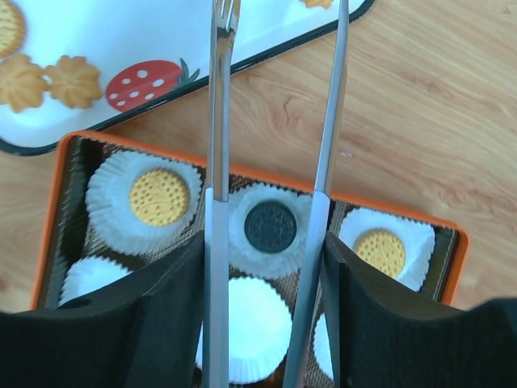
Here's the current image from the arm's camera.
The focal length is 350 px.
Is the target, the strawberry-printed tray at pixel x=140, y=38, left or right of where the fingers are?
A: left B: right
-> A: left
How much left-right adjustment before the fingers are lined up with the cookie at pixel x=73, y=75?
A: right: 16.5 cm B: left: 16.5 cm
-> B: left: 16.5 cm
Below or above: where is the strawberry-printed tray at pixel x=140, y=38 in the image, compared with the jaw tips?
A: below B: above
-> B: above
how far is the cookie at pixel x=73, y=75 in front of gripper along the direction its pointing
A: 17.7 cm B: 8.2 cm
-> A: 17.7 cm
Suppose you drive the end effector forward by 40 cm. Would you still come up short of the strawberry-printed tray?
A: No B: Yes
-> A: No
